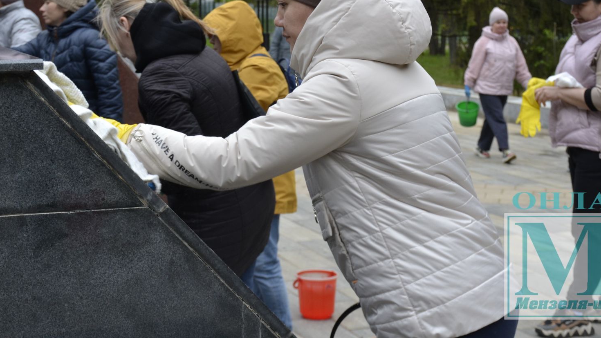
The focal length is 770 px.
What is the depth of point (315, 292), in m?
4.336
